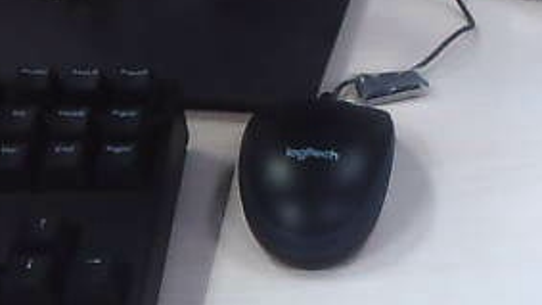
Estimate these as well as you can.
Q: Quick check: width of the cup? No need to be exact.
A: I don't see the cup anywhere in the frame.
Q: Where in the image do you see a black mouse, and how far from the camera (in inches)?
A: [318, 175], 13 inches
